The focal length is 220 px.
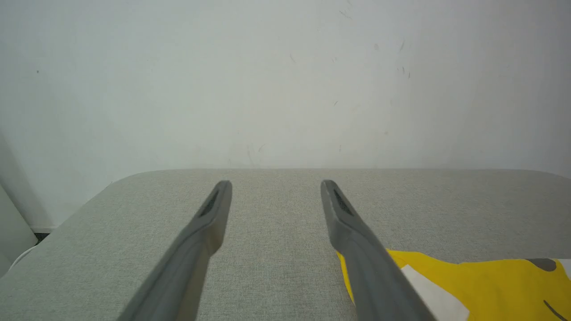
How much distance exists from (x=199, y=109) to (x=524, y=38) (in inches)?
33.93

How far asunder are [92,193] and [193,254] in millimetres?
858

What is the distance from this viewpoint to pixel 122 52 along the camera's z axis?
0.523 meters

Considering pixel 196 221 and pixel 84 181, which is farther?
pixel 84 181

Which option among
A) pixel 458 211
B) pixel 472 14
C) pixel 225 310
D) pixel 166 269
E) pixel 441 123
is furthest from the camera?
pixel 441 123

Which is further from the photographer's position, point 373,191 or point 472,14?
point 472,14

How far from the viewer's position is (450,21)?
0.509m

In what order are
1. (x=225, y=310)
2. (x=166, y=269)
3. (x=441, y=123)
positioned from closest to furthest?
(x=166, y=269) → (x=225, y=310) → (x=441, y=123)

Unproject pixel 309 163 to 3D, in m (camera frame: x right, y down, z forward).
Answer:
(0.076, 0.029, 0.657)

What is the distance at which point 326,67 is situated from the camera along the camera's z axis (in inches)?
21.58

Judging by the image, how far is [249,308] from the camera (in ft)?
0.680

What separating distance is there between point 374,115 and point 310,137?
18.3cm

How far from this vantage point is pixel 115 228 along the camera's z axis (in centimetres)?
32.0

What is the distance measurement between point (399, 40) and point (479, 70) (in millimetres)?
239

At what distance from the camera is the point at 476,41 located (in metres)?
0.527

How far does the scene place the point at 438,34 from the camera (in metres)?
0.521

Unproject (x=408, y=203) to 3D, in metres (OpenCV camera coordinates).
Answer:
(0.202, 0.080, 0.354)

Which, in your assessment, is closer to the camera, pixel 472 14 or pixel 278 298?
pixel 278 298

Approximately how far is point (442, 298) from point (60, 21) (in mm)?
866

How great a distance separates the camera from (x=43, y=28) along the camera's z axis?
0.492 meters

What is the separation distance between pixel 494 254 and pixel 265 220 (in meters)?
0.290

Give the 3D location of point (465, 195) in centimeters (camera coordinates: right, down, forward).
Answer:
(31.9, 7.4, 38.0)

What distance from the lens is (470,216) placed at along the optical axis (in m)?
0.321
